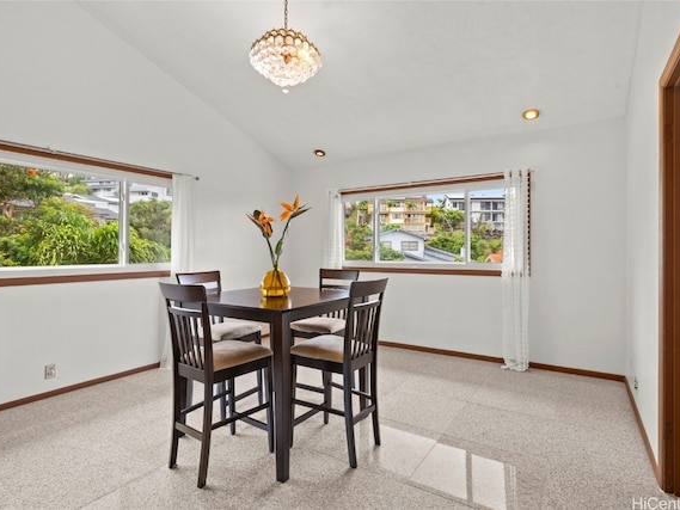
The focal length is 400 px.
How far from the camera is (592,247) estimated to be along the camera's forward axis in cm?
348

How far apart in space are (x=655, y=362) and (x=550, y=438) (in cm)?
75

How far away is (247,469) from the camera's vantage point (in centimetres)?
208

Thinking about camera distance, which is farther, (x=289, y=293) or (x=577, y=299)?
(x=577, y=299)

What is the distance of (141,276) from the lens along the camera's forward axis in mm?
3756

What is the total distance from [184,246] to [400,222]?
238cm

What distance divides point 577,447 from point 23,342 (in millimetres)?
3778

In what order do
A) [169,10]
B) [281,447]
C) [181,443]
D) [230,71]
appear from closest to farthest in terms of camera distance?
1. [281,447]
2. [181,443]
3. [169,10]
4. [230,71]

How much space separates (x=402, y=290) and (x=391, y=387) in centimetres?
147

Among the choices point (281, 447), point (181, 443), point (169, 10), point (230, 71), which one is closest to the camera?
point (281, 447)

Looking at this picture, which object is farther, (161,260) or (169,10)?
(161,260)

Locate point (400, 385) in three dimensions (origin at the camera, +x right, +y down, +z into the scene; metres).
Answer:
(0.51, 1.09, 3.33)

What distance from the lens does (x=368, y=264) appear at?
191 inches

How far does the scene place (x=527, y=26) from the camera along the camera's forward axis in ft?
8.68

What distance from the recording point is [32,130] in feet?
9.85

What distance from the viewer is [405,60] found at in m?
3.13

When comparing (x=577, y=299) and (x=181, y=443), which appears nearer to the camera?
(x=181, y=443)

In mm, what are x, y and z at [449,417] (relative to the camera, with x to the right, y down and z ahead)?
(742, 1094, 2685)

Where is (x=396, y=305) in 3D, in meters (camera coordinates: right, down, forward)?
(0.65, 0.58, 4.59)

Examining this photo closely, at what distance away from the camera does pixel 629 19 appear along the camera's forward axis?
2464mm

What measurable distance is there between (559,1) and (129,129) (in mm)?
3449

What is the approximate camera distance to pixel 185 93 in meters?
4.04

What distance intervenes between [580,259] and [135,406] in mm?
3814
